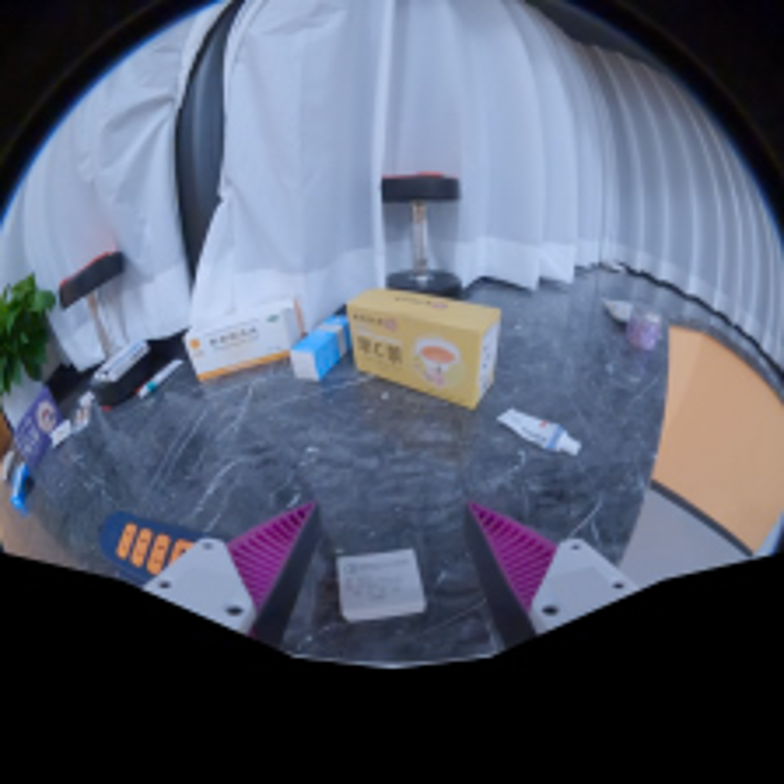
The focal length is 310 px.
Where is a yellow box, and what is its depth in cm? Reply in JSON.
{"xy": [439, 348], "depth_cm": 31.9}
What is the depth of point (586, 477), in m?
0.243
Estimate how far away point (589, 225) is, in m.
0.856
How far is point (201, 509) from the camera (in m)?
0.237
